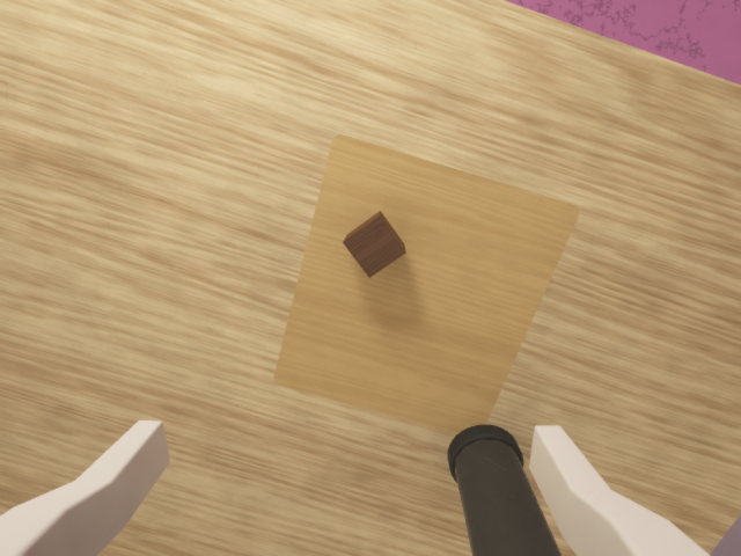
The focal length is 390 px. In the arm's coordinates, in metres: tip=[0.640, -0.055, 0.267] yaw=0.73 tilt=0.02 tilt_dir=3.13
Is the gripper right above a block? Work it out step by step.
Block: pixel (374, 244)
Going straight down, the gripper lands at: (375, 247)
Error right in the picture ≈ -0.001 m
Error up in the picture ≈ 0.002 m
Picture right, in the arm's axes = (cos(yaw), sin(yaw)) = (cos(0.73), sin(0.73)) = (0.745, 0.667)
Picture up, in the arm's axes = (-sin(yaw), cos(yaw)) = (-0.667, 0.745)
Move = error right * picture right + error up * picture up = -0.001 * (0.745, 0.667) + 0.002 * (-0.667, 0.745) = (-0.002, 0.001) m
Target = tip + move = (0.640, -0.055) + (-0.002, 0.001) = (0.638, -0.054) m
Distance to move = sqrt((-0.002)^2 + 0.001^2) = 0.002 m
Lined up (within 0.02 m)? 0.002 < 0.02, so yes
